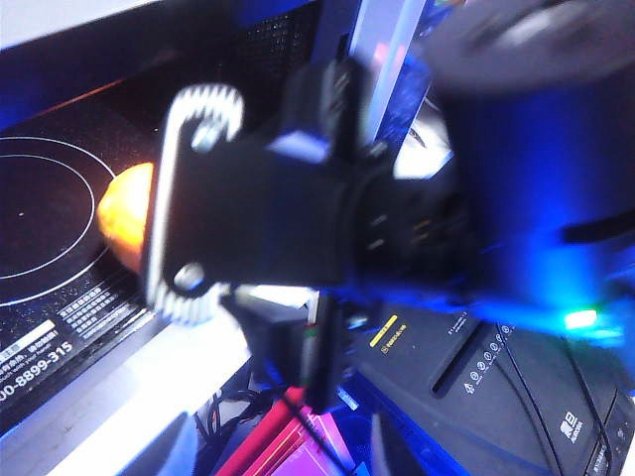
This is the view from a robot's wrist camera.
Estimate the distance between the camera and the surface at (347, 298).
Answer: 19.7 centimeters
Work out which of the surface at (2, 267) and the surface at (265, 316) is closer to the camera.
Answer: the surface at (265, 316)
Work out how far the surface at (227, 144) is from the camera's viewpoint.
Answer: 14.0 centimeters
Does the surface at (196, 43) appear closer to the camera than the surface at (20, 355) in this picture? True or false?
Answer: true
Find the depth of the surface at (248, 250).
Answer: 14.6 centimeters
